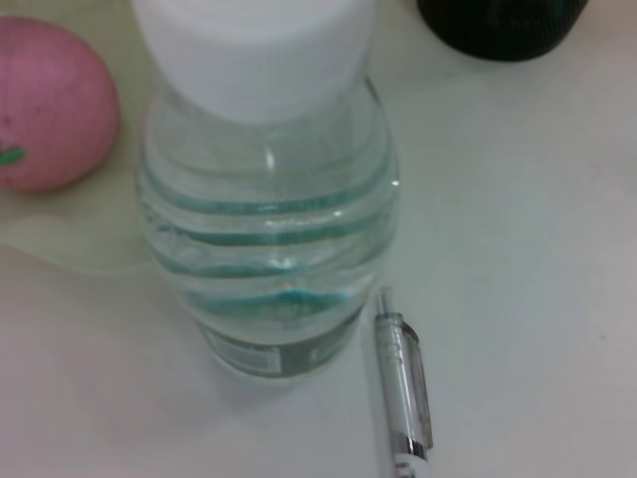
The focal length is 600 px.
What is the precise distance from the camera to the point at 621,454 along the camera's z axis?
0.22 metres

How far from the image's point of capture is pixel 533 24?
0.26m

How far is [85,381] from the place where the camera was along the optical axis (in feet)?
0.74

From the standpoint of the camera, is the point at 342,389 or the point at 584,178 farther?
the point at 584,178

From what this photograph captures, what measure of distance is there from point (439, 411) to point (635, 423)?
0.236 ft

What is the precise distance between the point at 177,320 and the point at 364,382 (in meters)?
0.07

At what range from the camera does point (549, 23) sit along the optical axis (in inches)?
10.34

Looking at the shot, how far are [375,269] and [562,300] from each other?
74 millimetres

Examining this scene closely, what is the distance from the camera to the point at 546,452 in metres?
0.22

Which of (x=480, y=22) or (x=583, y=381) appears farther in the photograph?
(x=480, y=22)

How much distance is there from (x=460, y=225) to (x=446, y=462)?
93 mm

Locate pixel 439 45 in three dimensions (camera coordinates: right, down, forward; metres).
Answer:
(0.059, -0.091, 0.282)

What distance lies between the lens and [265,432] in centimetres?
22.1

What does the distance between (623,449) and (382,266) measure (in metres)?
0.11

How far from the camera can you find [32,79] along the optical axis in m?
0.21

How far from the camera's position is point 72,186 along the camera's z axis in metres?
0.25

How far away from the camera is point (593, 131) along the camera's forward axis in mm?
268

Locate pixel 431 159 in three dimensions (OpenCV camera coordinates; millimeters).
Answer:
(51, -35, 261)

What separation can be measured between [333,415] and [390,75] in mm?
152

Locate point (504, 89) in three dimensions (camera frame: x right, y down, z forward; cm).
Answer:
(8.6, -6.9, 27.5)

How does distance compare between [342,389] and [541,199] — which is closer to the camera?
[342,389]
